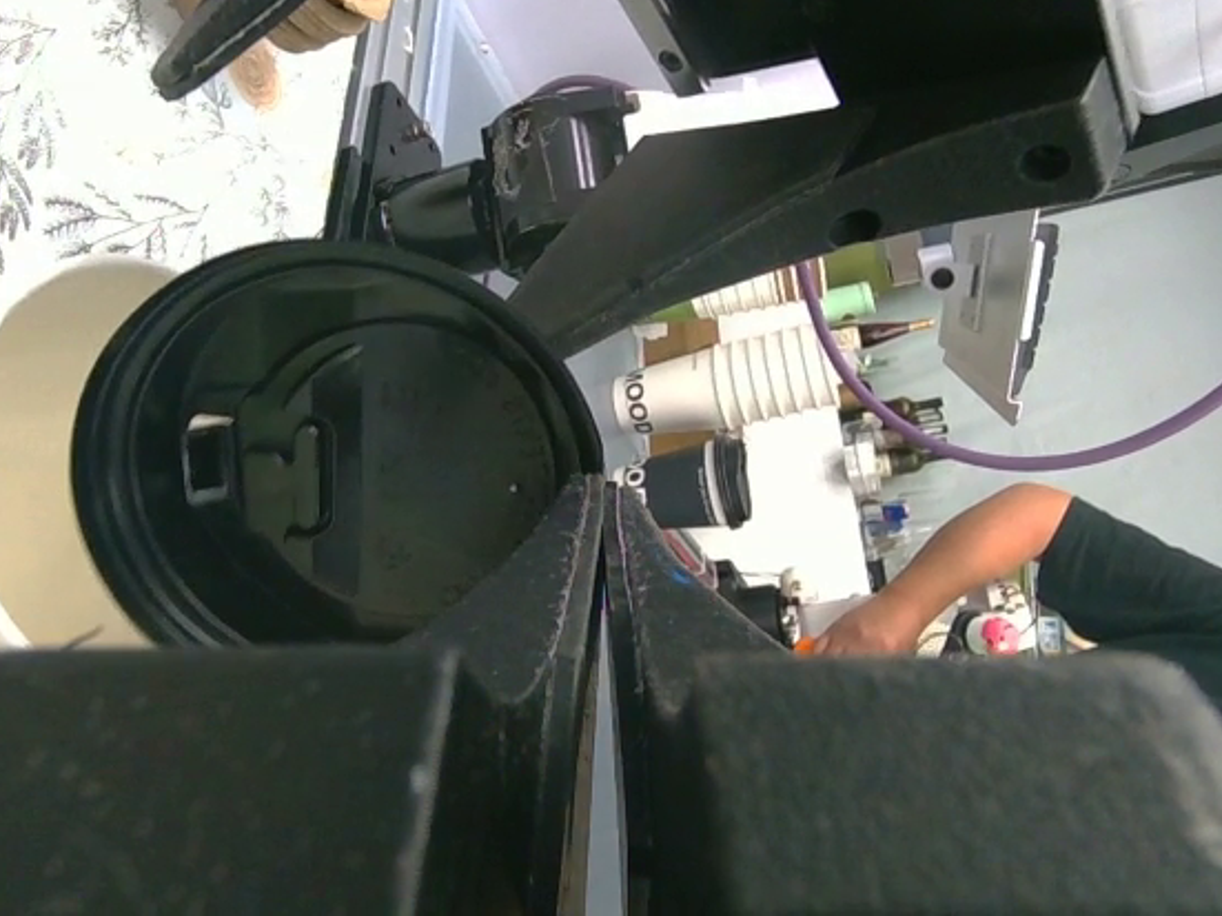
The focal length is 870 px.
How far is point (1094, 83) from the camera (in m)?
0.14
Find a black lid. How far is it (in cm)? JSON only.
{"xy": [324, 429], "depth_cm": 16.1}
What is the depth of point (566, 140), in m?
0.43
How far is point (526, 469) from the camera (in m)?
0.16
